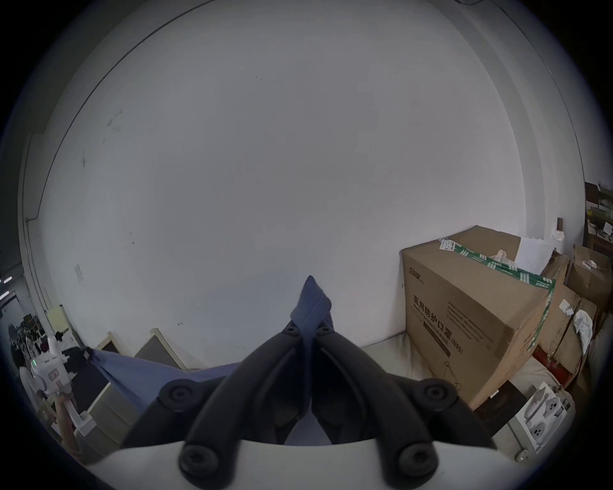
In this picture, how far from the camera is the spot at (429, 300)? 22.8 inches
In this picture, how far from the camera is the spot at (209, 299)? 31.3 inches
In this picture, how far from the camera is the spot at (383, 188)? 27.0 inches
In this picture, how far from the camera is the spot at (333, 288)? 31.2 inches
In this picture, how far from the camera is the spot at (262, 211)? 27.6 inches
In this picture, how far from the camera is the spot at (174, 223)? 27.5 inches
